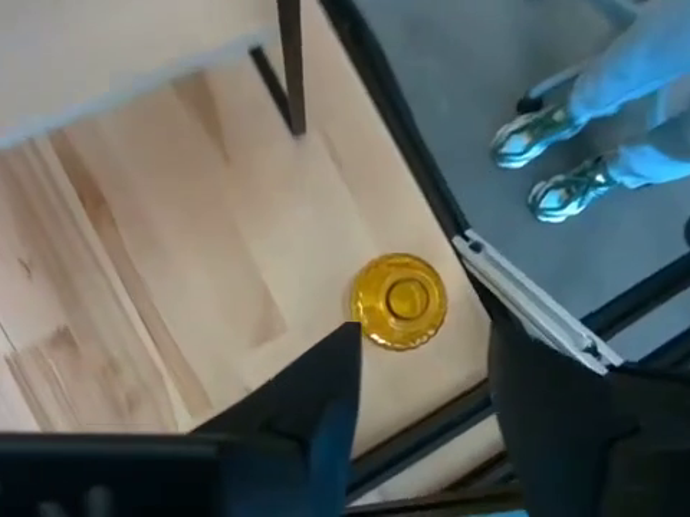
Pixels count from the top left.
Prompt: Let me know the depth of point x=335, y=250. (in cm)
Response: 35.9 cm

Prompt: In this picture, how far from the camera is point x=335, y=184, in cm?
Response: 36.5 cm

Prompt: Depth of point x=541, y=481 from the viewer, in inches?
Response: 2.9 in

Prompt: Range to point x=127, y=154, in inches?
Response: 14.1 in

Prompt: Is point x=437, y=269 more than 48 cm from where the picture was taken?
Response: no

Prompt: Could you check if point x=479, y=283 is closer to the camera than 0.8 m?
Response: yes

